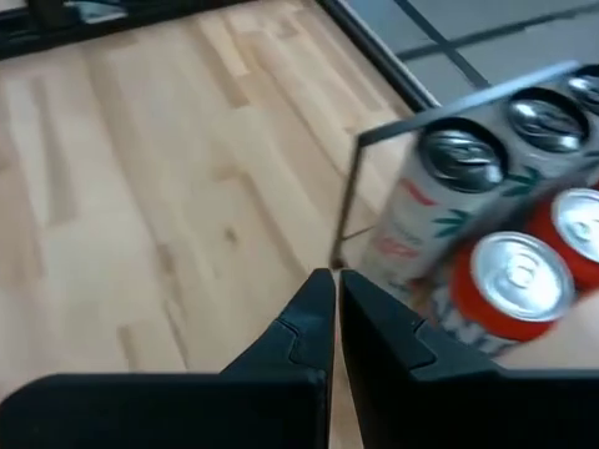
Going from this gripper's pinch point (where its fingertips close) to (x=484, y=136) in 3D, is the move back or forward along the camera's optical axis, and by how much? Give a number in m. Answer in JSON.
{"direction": "forward", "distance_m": 0.120}

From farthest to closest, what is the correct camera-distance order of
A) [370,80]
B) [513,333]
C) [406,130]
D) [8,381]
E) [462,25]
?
[462,25] > [370,80] > [8,381] > [406,130] > [513,333]

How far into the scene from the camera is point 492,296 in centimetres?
21.4

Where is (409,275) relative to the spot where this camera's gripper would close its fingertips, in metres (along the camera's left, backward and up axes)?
(-0.068, -0.182, -0.019)

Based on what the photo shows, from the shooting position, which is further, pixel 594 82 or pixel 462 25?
pixel 462 25

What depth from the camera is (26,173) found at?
436 mm

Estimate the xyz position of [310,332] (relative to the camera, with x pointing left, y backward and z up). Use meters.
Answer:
(-0.002, -0.070, -0.018)

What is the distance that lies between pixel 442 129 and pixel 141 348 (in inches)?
11.71

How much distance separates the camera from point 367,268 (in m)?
0.334

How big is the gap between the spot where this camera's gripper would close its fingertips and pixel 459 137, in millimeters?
157

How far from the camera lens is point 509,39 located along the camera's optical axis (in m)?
1.899

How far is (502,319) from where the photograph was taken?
0.702 ft

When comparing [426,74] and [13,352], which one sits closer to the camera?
[13,352]

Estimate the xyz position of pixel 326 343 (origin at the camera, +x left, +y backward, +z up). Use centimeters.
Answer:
(-0.4, -6.6, -2.0)

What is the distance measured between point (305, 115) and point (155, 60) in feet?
0.720

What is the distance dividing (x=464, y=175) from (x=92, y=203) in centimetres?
36.7

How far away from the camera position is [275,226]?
42.0cm

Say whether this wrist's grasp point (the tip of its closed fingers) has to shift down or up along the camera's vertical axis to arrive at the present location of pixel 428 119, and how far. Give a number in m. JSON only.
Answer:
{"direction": "up", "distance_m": 0.086}

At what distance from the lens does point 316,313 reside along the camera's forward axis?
0.253 feet

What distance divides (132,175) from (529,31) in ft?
7.136

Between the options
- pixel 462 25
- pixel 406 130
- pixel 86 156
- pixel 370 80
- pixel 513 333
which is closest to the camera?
pixel 513 333

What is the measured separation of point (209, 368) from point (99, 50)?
17.78 inches

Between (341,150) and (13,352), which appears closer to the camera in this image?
(13,352)

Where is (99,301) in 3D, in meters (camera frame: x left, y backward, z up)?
(0.182, -0.370, -0.070)

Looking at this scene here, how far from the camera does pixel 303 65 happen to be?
0.548 meters

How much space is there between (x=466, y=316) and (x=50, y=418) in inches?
9.14

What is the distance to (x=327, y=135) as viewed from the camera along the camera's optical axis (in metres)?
0.487
